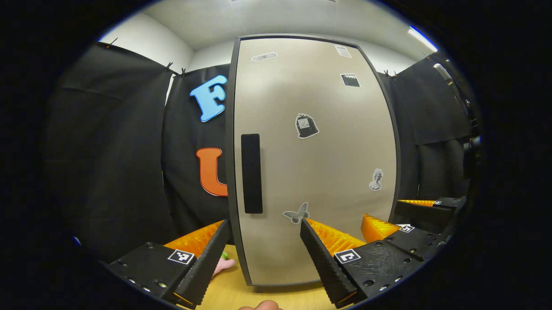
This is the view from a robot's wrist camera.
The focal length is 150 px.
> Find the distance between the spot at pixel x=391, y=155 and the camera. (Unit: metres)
~0.270 m.
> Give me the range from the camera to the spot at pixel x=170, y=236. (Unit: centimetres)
~60.3 cm.
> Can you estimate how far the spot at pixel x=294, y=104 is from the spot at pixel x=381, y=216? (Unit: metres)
~0.359 m.
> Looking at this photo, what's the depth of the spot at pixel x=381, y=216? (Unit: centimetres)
~25.7 cm.
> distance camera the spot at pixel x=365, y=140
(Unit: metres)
~0.274 m.
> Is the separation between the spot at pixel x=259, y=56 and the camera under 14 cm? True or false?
False.
